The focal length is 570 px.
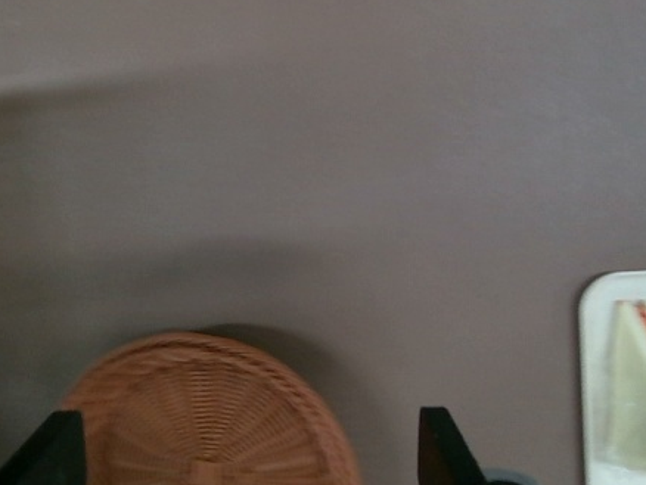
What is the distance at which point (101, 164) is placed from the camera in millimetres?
542

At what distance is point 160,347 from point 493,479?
1.391ft

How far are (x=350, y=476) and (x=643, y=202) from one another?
1.108ft

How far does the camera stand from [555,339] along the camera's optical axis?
50.2cm

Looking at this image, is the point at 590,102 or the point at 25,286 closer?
the point at 590,102

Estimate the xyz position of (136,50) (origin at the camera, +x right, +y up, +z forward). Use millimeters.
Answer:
(-173, 178, 524)

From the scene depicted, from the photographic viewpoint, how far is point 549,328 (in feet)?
1.64

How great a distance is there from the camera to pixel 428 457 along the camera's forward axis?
0.450ft

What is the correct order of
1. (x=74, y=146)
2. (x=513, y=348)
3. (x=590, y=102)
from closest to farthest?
(x=590, y=102), (x=513, y=348), (x=74, y=146)

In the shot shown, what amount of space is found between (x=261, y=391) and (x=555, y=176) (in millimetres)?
322

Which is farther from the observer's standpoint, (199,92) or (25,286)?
(25,286)

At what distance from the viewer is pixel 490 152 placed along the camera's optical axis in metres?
0.49

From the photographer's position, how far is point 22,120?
54.8 cm

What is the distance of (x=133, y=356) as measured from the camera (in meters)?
0.50

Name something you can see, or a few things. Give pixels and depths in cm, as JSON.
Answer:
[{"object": "orange-brown woven basket", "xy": [205, 468], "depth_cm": 54.7}]

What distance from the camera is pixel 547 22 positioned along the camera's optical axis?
18.57 inches

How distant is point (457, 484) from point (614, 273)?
0.43 metres

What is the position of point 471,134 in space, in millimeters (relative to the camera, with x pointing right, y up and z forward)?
(128, 93, 491)
